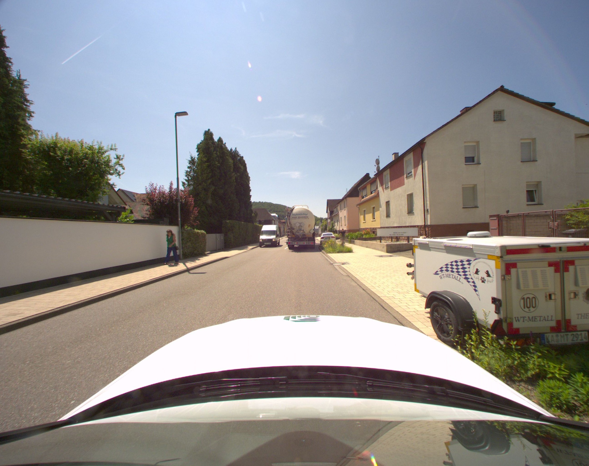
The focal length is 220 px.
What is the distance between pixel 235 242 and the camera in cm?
2311

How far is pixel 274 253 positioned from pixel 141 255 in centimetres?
915

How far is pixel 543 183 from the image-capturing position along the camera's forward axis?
13984mm

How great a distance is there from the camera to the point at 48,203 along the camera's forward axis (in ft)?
22.5

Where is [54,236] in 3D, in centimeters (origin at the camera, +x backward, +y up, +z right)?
(-620, -12, -686)

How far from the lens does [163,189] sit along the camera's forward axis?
1246 centimetres

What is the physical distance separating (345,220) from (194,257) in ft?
103

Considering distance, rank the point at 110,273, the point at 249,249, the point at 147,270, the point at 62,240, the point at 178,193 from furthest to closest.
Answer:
the point at 249,249 → the point at 178,193 → the point at 147,270 → the point at 110,273 → the point at 62,240

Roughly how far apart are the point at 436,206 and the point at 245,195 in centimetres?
2324

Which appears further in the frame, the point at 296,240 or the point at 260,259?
the point at 296,240

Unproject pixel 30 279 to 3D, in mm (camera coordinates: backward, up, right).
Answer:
(-5589, -1182, -6808)

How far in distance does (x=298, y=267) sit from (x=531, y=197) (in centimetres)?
1673

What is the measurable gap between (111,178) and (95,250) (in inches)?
337

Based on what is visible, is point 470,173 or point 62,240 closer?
point 62,240

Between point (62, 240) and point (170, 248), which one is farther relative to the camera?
point (170, 248)

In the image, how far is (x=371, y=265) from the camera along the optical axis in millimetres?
9215

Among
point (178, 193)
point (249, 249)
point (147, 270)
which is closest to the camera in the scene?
point (147, 270)

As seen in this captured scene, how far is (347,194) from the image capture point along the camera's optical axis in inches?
1622

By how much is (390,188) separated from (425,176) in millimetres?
5750

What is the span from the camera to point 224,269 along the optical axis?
9.69 m

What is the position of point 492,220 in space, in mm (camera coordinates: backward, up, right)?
(-9656, 485, 8483)

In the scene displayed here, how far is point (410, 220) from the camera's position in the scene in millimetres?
16688

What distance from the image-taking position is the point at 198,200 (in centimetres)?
2147
